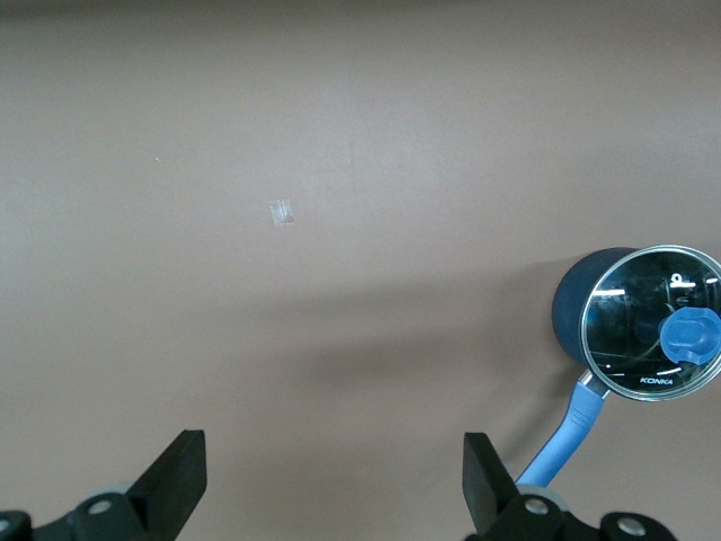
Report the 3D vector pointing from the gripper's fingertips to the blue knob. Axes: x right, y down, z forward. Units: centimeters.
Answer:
[32.8, -1.0, 25.4]
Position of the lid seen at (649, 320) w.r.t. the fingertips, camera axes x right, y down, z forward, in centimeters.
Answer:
[31.2, -1.4, 29.4]
